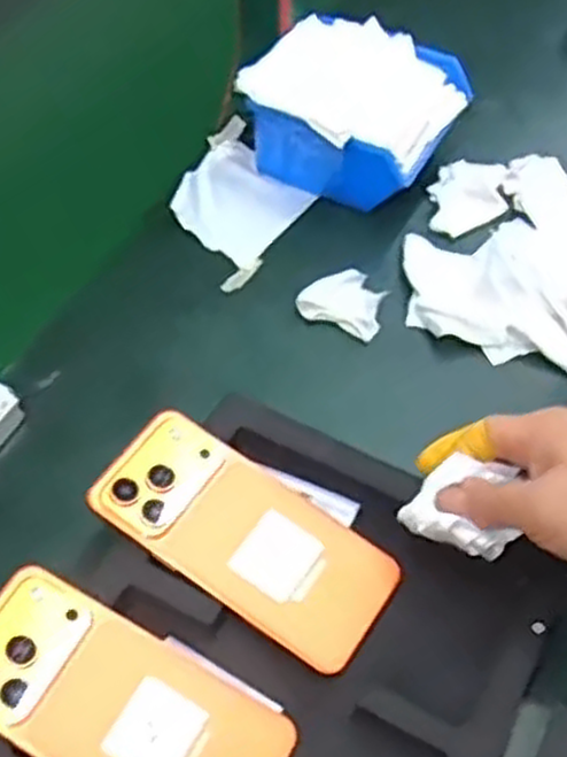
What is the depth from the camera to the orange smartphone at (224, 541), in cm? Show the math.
Opposite edges: (120, 453), (371, 629)
Real size across the view ≈ 16.6 cm
Size in the image = √((371 − 120)² + (629 − 453)²) = 307 px
Focal length ≈ 870 px
Depth = focal length × real size ÷ size in the image = 870 × 16.6 ÷ 307 = 47.0 cm
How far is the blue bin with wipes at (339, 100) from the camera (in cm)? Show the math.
Opposite edges: (239, 70), (427, 162)
Real size across the view ≈ 15.8 cm
Size in the image = √((427 − 239)² + (162 − 70)²) = 209 px
Depth = focal length × real size ÷ size in the image = 870 × 15.8 ÷ 209 = 65.8 cm
